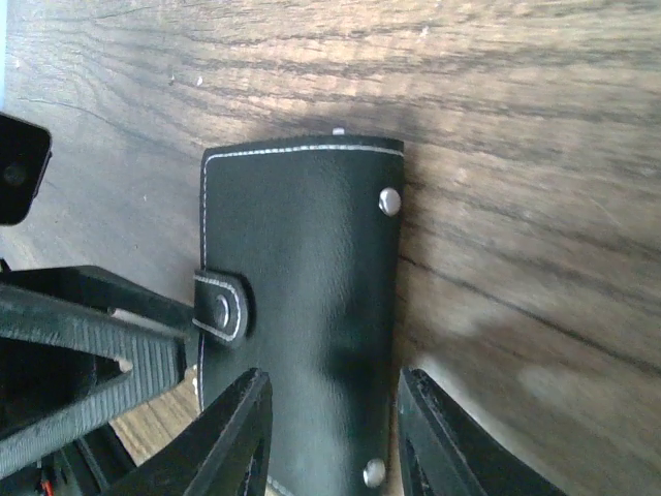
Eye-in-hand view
less depth (the point at (171,199) vs the point at (367,432)) ... The point at (367,432).
less depth (the point at (425,430) vs the point at (251,336)) ... The point at (425,430).
the point at (425,430) distance from the point at (171,199) ... 16.4 centimeters.
range to the point at (607,302) ... 8.1 centimeters.
distance from the point at (367,432) to the point at (607,302) ... 6.4 centimeters.
